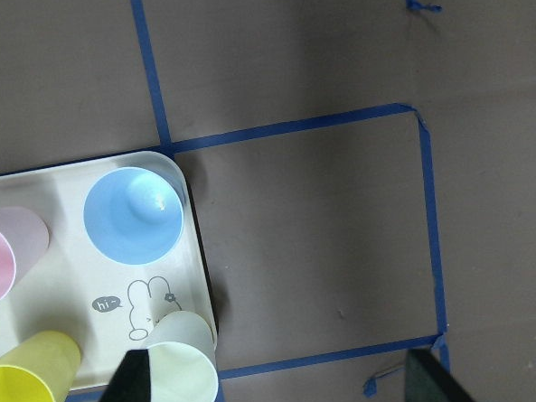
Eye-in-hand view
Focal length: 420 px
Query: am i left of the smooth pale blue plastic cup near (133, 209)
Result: no
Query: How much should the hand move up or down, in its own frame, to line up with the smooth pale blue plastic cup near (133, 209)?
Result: I'd say 2.9 cm up.
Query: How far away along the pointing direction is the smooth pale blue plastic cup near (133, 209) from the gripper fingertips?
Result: That'd be 23.6 cm.
